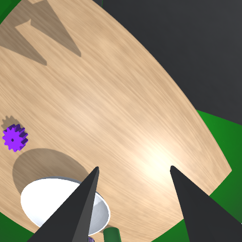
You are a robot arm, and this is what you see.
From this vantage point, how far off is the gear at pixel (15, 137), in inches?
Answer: 8.5
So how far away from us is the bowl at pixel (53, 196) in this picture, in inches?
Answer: 10.9
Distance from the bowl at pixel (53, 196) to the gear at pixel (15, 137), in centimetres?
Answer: 15.6
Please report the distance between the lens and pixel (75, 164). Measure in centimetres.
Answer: 27.1
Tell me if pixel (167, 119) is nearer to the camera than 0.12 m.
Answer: no
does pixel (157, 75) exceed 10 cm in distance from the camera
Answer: yes
